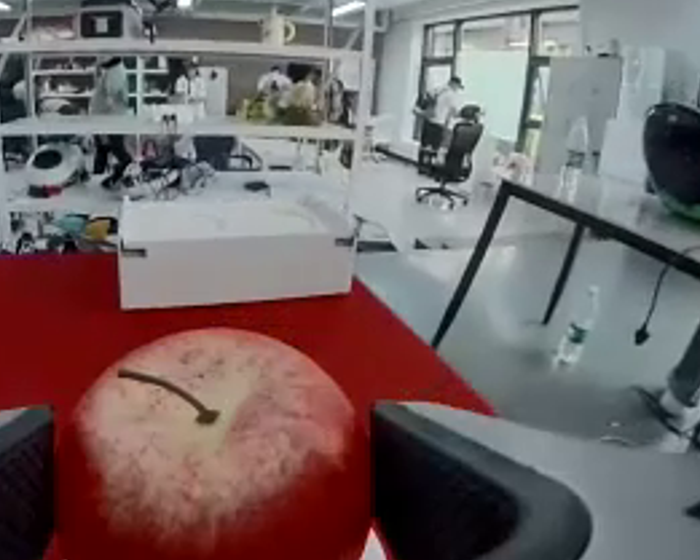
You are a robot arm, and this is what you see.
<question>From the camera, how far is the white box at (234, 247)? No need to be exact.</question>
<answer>Looks like 0.4 metres.</answer>
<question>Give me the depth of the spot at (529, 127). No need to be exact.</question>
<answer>It's about 5.4 metres away.</answer>
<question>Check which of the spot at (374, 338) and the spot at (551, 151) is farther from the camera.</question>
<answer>The spot at (551, 151) lies farther out.</answer>
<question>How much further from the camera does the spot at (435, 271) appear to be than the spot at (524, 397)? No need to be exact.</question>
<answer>1.0 metres behind.</answer>
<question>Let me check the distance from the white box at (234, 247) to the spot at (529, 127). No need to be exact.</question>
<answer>About 6.0 metres apart.</answer>
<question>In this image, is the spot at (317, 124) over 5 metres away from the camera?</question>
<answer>no</answer>
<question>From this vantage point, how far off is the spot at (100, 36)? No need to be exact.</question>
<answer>1.5 metres, roughly.</answer>
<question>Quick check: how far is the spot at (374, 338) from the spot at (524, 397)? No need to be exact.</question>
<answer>Roughly 1.3 metres in a straight line.</answer>
